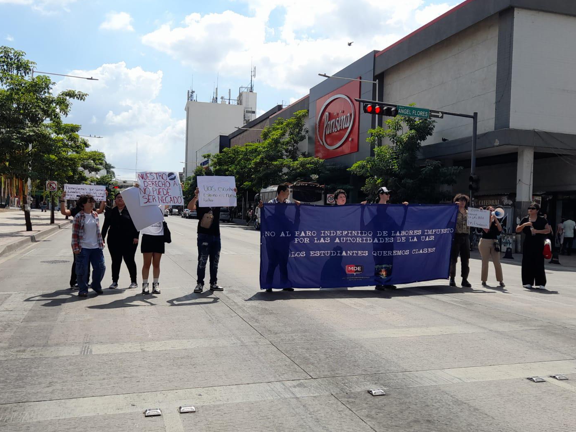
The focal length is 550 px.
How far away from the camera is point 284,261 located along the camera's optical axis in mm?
9895

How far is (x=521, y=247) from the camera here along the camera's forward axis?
25.4m

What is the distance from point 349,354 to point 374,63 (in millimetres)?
34309

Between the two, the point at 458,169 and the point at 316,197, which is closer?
the point at 458,169

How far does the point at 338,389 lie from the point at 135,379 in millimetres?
1789

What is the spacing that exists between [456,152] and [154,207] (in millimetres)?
21727

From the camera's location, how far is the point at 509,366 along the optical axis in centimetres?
539

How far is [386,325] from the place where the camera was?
288 inches

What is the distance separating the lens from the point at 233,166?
195ft

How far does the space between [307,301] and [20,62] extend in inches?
877

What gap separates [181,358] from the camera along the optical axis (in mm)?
5539

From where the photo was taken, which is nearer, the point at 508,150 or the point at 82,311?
the point at 82,311

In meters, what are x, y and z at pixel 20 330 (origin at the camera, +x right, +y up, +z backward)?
(-3.23, -1.38, -6.65)

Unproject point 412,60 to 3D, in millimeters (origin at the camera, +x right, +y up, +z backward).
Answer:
(7600, 9499, -33440)

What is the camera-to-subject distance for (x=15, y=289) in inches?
390

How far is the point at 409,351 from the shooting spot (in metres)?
5.96

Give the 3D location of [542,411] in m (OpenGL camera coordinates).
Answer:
(1.97, -1.51, -4.21)

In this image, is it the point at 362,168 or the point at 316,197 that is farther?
the point at 316,197

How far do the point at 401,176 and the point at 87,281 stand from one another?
22.4 metres

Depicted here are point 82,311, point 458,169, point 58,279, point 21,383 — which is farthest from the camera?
point 458,169

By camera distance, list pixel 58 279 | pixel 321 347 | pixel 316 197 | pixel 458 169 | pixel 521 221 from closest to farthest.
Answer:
pixel 321 347
pixel 58 279
pixel 521 221
pixel 458 169
pixel 316 197

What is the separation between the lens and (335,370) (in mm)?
5183

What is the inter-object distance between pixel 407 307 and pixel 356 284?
5.79 feet
